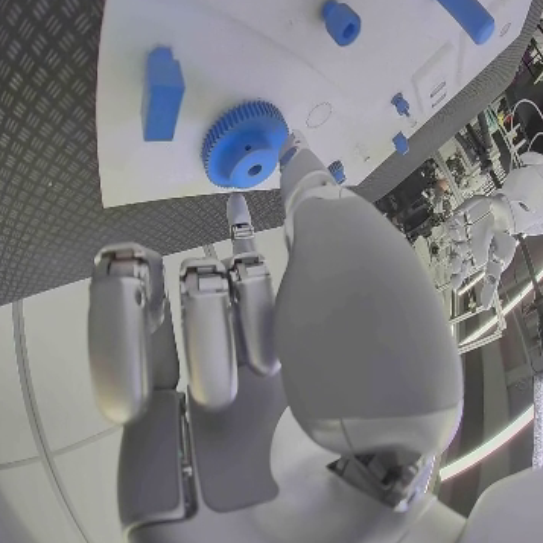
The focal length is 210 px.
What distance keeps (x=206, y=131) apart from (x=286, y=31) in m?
0.064

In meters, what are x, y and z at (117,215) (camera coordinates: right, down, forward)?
(-0.117, -0.030, 0.130)

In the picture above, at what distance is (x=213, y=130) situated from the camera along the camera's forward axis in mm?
105

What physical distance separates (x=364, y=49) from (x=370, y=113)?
84 mm

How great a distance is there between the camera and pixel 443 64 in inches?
4.48

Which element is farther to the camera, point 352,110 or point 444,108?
point 444,108

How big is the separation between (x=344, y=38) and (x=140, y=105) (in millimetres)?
93

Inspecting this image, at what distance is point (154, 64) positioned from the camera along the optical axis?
0.052 meters

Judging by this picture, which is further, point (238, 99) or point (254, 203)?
point (254, 203)

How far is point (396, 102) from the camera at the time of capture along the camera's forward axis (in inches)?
6.09

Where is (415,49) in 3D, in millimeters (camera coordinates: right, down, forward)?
(117, -144, 100)

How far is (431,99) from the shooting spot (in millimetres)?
168

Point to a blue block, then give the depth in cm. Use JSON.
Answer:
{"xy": [165, 92], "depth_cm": 5.2}

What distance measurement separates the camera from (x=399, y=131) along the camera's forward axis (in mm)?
233

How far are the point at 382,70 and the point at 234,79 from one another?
122mm

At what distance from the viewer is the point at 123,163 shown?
9.3 centimetres

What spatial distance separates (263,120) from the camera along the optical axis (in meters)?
0.106

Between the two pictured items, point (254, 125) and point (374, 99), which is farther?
point (374, 99)
